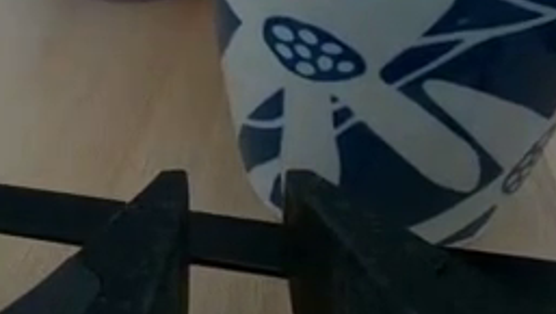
(1) Of the point at (515, 29) and the point at (65, 83), which lies nearer to the camera?
Solution: The point at (515, 29).
(2) What's the z-distance of the point at (282, 148) from the camera? In metres, please. No need to be exact.
Solution: 0.14 metres.
(3) Camera-to-point at (332, 211) range? In metres, please. No need to be exact.
Solution: 0.09 metres.
(4) The point at (65, 83) to the point at (332, 211), how far? In metres, please. No need to be exact.
Solution: 0.14 metres.
(5) How far is it from the point at (394, 35) over to the point at (431, 178)? In metres, please. No need to be exact.
Solution: 0.03 metres.
(6) What distance separates the point at (431, 178) from the camera? In metres, please. No need to be exact.
Solution: 0.13 metres.
